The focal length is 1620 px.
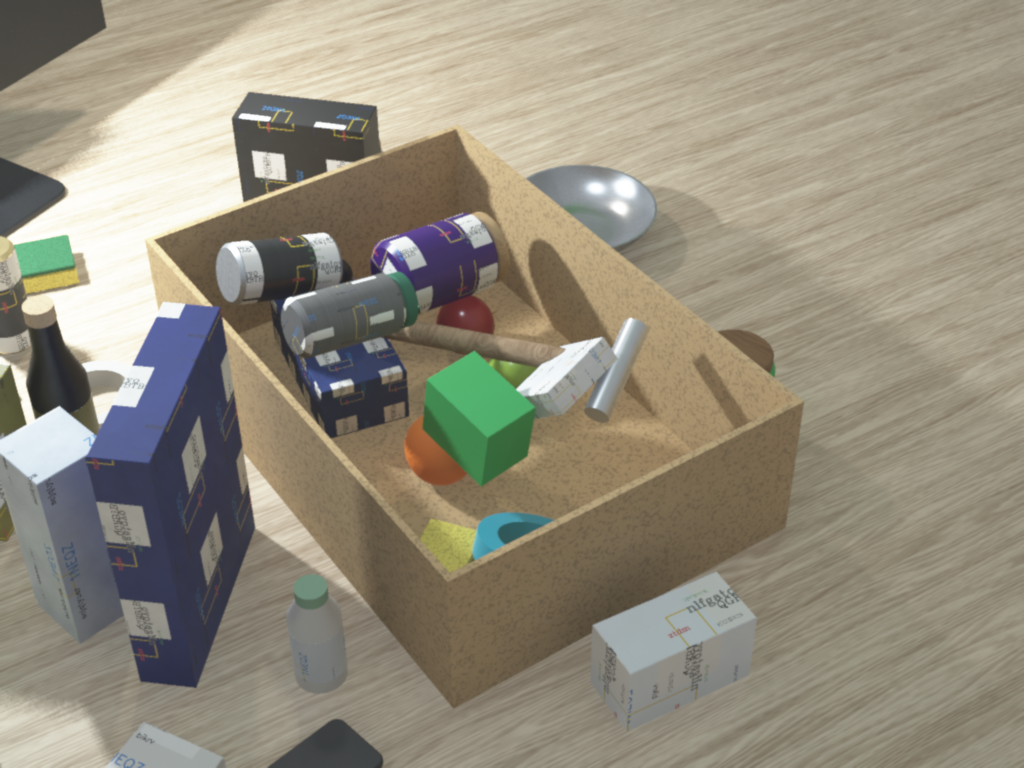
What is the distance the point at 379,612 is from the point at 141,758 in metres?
0.265

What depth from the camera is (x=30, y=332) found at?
5.126 ft

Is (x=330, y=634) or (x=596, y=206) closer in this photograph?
(x=330, y=634)

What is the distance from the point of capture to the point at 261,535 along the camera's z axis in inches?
64.60

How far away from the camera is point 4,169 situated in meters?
2.134

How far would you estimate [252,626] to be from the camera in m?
1.550

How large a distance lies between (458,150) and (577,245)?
238 mm

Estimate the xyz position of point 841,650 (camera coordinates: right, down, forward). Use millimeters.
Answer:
(309, 250, 1523)

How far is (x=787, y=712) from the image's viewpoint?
4.818 ft

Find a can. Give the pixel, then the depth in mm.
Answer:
(277,268), 1713 mm

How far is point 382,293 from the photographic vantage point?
65.22 inches

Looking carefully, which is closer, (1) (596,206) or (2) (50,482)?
(2) (50,482)

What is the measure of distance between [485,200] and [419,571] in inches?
24.68

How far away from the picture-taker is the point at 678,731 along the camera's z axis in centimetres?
145.3

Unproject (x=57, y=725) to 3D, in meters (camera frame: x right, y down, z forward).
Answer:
(-0.409, 0.308, 1.463)

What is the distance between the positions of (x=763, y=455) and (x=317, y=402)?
1.590 ft

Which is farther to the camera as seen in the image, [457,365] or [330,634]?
[457,365]

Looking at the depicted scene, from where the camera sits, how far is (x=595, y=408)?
5.211ft

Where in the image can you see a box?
(567, 377)
